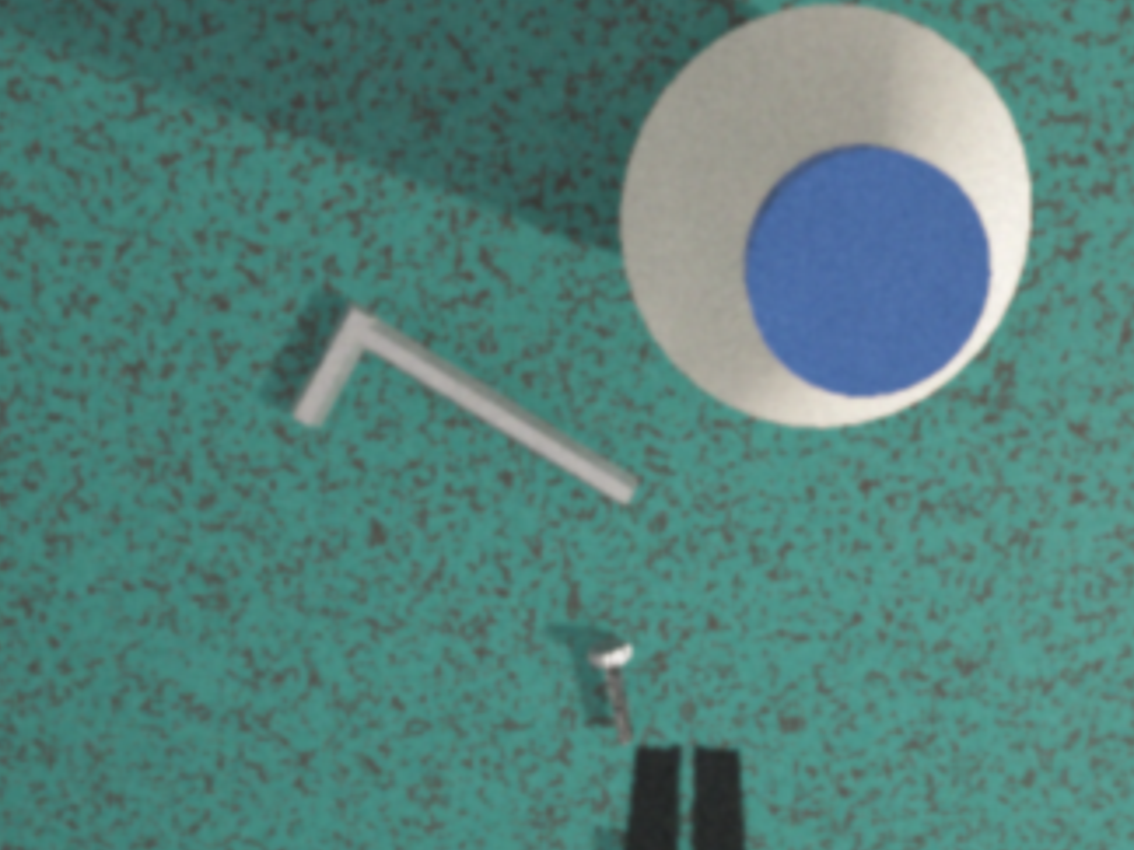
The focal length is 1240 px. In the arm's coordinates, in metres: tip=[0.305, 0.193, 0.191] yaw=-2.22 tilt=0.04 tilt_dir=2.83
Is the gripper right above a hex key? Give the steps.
Hex key: at (456, 390)
Spot straight below the gripper: (686, 330)
Offset right in the picture ≈ -0.060 m
Offset up in the picture ≈ -0.015 m
Picture right, in the arm's axes = (cos(yaw), sin(yaw)) = (cos(-2.22), sin(-2.22)) = (-0.605, -0.797)
Picture up, in the arm's axes = (-sin(yaw), cos(yaw)) = (0.797, -0.605)
Move = offset right × picture right + offset up × picture up = -0.060 × (-0.605, -0.797) + (-0.015) × (0.797, -0.605) = (0.024, 0.057) m
Target = tip + move = (0.305, 0.193) + (0.024, 0.057) = (0.329, 0.250) m
Distance to move = √(0.024² + 0.057²) = 0.062 m
Lined up (within 0.02 m)? 0.062 ≥ 0.02, so no
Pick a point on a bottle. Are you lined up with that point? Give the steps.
Bottle: at (841, 229)
Spot straight below the gripper: (686, 330)
Offset right in the picture ≈ 0.018 m
Offset up in the picture ≈ 0.046 m
Picture right, in the arm's axes = (cos(yaw), sin(yaw)) = (cos(-2.22), sin(-2.22)) = (-0.605, -0.797)
Picture up, in the arm's axes = (-sin(yaw), cos(yaw)) = (0.797, -0.605)
Move = offset right × picture right + offset up × picture up = 0.018 × (-0.605, -0.797) + 0.046 × (0.797, -0.605) = (0.026, -0.042) m
Target = tip + move = (0.305, 0.193) + (0.026, -0.042) = (0.331, 0.151) m
Distance to move = √(0.026² + (-0.042)²) = 0.049 m
Lined up (within 0.02 m)? 0.049 ≥ 0.02, so no
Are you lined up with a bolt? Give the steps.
Bolt: at (614, 680)
Spot straight below the gripper: (686, 330)
Offset right in the picture ≈ -0.019 m
Offset up in the picture ≈ -0.101 m
Picture right, in the arm's axes = (cos(yaw), sin(yaw)) = (cos(-2.22), sin(-2.22)) = (-0.605, -0.797)
Picture up, in the arm's axes = (-sin(yaw), cos(yaw)) = (0.797, -0.605)
Move = offset right × picture right + offset up × picture up = -0.019 × (-0.605, -0.797) + (-0.101) × (0.797, -0.605) = (-0.069, 0.076) m
Target = tip + move = (0.305, 0.193) + (-0.069, 0.076) = (0.236, 0.269) m
Distance to move = √((-0.069)² + 0.076²) = 0.103 m
Lined up (within 0.02 m)? 0.103 ≥ 0.02, so no
